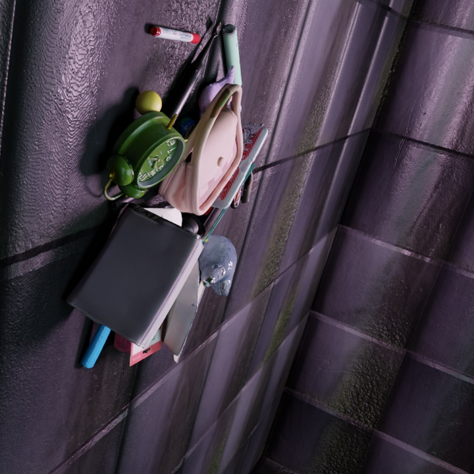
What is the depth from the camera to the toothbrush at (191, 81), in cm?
103.6
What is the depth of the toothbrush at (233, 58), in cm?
119.0
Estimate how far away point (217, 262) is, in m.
1.327
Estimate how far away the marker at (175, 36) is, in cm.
94.9
